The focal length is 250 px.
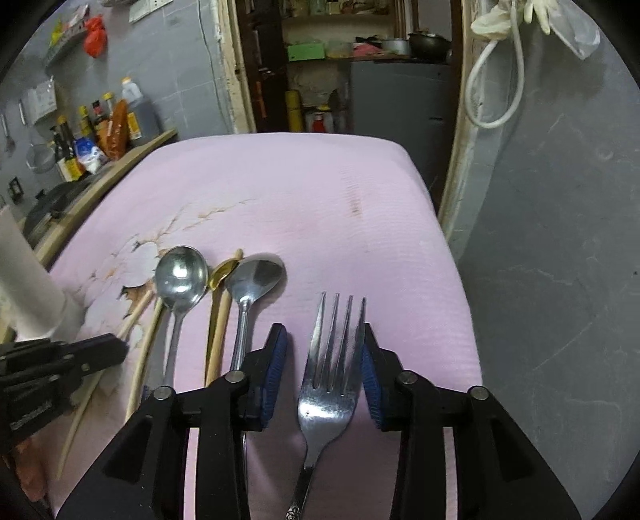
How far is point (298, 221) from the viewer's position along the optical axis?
0.642 ft

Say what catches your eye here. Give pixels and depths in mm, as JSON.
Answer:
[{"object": "shiny four-tined steel fork", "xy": [328, 384], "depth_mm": 109}]

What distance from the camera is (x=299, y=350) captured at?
0.125 metres

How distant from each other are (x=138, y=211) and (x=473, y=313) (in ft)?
3.492

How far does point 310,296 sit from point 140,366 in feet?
0.411

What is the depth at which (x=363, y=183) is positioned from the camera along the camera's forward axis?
226mm

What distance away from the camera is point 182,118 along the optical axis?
0.603 m

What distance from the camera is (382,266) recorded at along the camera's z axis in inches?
6.16

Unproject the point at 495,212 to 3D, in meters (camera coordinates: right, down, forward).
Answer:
(0.611, -0.187, 0.670)

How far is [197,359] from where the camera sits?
0.125m

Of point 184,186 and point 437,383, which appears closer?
point 437,383

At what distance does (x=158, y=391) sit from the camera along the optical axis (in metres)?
0.063

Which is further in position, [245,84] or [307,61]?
[307,61]

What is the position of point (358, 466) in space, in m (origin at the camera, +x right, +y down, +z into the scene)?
(0.018, 0.089, 0.082)

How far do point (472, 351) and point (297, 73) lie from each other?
6.705 ft

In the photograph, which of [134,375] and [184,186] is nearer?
[134,375]

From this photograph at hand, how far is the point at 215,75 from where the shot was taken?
51.2 cm

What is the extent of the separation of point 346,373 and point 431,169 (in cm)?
123.9
